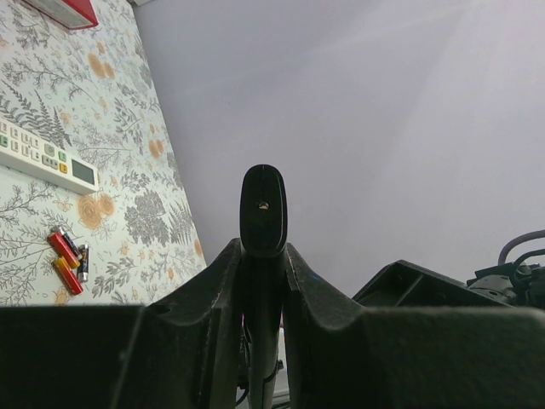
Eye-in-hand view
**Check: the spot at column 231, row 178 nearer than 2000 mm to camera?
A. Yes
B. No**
A

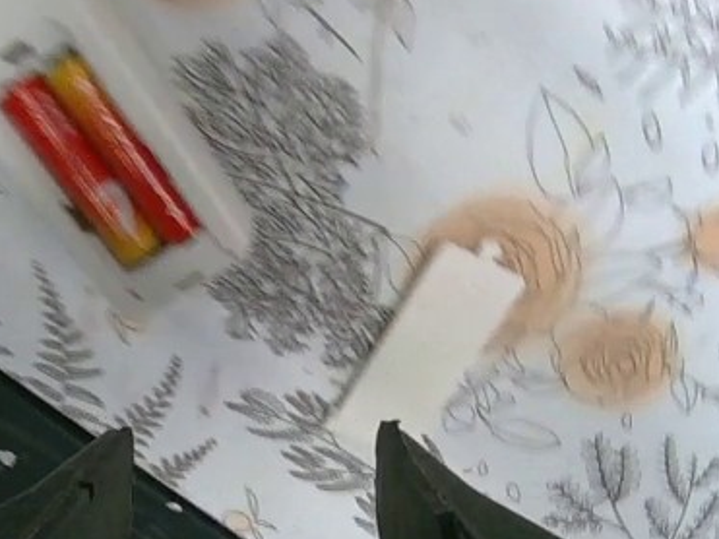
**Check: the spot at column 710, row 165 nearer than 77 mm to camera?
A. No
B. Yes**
A

